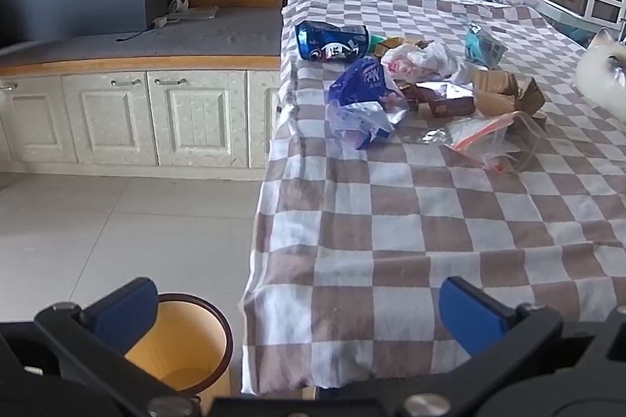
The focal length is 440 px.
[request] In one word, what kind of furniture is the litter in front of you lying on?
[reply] Table
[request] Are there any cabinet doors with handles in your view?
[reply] Yes, there are pale cabinet doors with handles on the left.
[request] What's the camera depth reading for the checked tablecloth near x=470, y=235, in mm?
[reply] 311
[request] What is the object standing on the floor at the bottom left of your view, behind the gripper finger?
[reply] A yellow bin with a dark rim
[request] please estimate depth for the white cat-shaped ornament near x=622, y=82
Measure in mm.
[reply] 524
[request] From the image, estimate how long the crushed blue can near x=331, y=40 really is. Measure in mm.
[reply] 103
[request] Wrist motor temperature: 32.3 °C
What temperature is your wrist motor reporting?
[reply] My wrist motor is reporting 32.3 °C.
